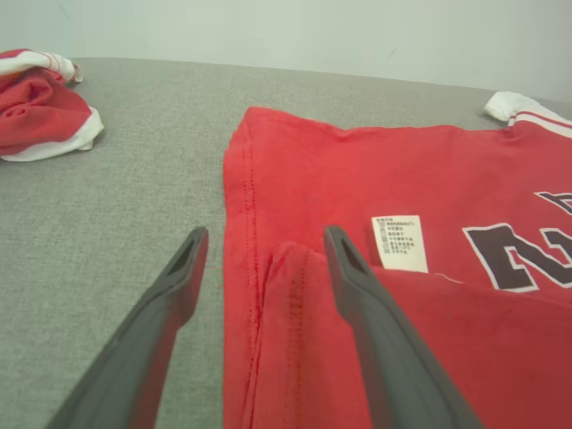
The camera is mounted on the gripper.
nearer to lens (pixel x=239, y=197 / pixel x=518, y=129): pixel x=239, y=197
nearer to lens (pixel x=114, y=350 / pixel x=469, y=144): pixel x=114, y=350
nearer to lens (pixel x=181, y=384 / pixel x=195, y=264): pixel x=195, y=264
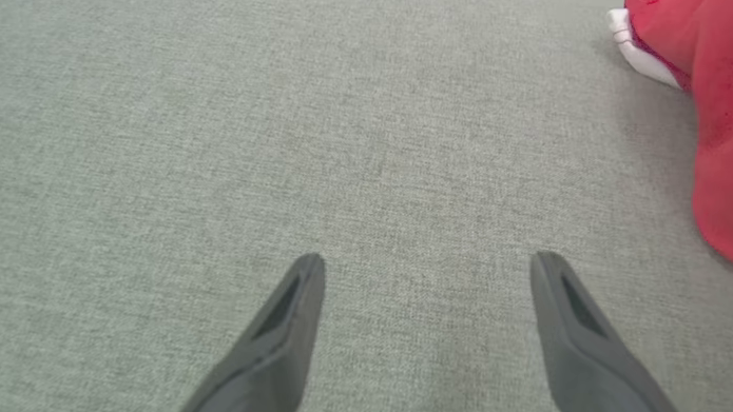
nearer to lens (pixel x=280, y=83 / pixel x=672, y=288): pixel x=672, y=288
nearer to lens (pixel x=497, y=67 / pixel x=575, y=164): pixel x=575, y=164
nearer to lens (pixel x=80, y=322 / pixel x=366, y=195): pixel x=80, y=322
